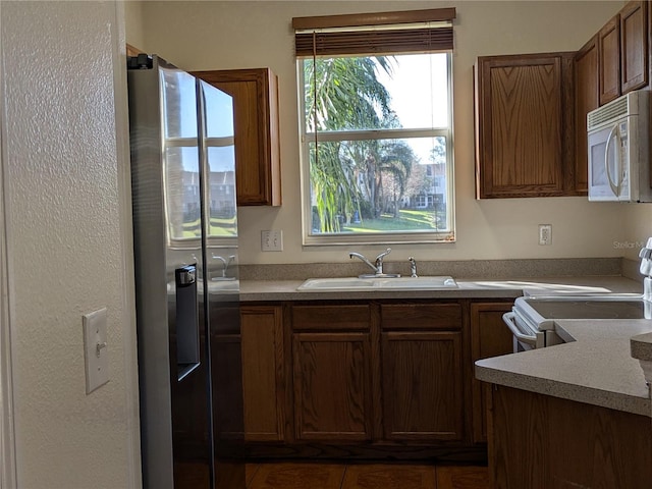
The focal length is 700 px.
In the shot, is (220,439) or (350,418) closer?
(220,439)

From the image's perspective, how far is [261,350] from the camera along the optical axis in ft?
11.3

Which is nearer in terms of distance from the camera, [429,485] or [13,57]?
[13,57]

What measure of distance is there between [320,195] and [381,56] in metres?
0.85

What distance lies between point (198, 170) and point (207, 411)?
699 millimetres

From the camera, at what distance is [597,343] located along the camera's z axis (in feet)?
6.75

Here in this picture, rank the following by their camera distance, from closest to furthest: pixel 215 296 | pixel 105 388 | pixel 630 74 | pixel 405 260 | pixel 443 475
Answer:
pixel 105 388 < pixel 215 296 < pixel 630 74 < pixel 443 475 < pixel 405 260

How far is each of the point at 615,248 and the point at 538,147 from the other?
0.75 m

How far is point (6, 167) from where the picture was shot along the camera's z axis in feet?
2.62

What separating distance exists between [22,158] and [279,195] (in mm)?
3096

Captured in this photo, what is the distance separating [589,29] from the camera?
3.75 m

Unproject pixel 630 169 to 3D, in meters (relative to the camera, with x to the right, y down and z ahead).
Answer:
(1.14, -0.28, 2.61)

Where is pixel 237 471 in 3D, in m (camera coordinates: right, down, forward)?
(-0.30, 0.76, 2.35)

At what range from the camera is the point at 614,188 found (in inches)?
108

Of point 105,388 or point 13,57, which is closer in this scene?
point 13,57

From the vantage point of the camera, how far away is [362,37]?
385 cm

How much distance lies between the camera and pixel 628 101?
2578 millimetres

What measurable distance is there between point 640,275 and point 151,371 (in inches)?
105

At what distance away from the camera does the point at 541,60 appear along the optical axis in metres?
3.53

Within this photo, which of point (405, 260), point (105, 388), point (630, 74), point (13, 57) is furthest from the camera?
point (405, 260)

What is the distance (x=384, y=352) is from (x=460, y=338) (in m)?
0.37

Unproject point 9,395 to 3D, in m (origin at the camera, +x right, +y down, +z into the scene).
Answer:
(-0.36, 0.17, 0.78)

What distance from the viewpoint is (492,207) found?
3.87 metres
